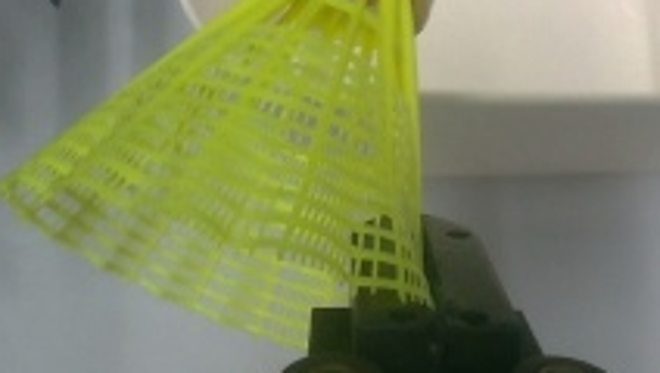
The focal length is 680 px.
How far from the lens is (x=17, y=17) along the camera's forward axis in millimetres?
313

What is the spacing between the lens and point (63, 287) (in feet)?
0.967

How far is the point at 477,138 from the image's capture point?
21.8 cm

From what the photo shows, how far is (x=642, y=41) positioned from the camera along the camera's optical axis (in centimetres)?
32.7

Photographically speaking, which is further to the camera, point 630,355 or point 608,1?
point 608,1

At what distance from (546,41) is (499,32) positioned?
0.023 meters

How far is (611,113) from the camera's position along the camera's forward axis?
0.606 ft

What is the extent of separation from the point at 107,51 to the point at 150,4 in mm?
29

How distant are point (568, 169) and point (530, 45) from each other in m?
0.063

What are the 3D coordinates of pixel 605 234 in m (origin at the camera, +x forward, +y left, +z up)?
(0.314, -0.129, -0.023)

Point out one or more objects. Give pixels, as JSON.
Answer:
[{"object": "shuttlecock", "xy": [256, 175]}]

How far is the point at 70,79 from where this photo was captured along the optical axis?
0.310m

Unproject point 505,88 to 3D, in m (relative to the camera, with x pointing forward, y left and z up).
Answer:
(0.320, -0.083, 0.046)

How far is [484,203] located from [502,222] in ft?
0.040

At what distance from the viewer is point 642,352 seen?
306 millimetres

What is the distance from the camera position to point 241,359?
0.966ft
